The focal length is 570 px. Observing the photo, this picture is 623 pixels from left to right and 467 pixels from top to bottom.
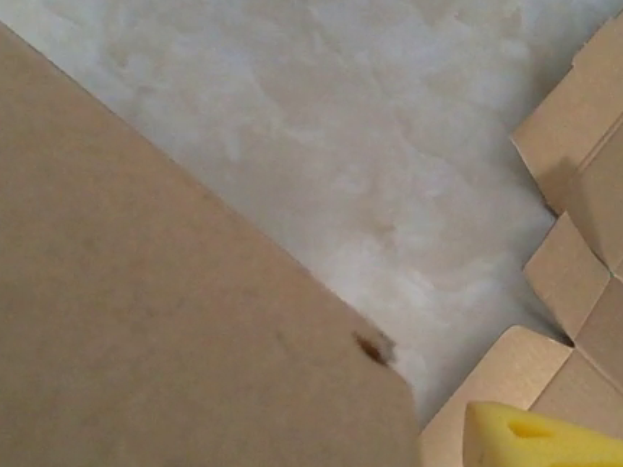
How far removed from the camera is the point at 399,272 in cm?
28.5

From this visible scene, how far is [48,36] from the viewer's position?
277mm

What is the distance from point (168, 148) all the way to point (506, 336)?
0.602 ft

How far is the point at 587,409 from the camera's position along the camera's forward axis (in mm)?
281

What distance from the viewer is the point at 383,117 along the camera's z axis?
0.295 meters

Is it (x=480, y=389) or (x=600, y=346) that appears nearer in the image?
(x=480, y=389)

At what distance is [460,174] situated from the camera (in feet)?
0.972

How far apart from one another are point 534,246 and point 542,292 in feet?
0.098

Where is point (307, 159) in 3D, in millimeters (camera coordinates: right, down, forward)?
(-2, -37, 286)

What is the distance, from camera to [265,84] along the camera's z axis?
0.288m

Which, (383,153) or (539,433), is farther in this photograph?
(383,153)

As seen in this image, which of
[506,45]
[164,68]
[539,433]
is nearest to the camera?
[539,433]

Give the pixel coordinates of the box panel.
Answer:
(114, 339)

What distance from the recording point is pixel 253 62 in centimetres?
28.9

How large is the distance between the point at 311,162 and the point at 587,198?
0.153m

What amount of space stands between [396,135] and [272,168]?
0.221 ft

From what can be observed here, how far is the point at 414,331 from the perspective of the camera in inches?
11.13

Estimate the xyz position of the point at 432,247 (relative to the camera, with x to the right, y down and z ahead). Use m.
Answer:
(0.063, 0.007, 0.289)
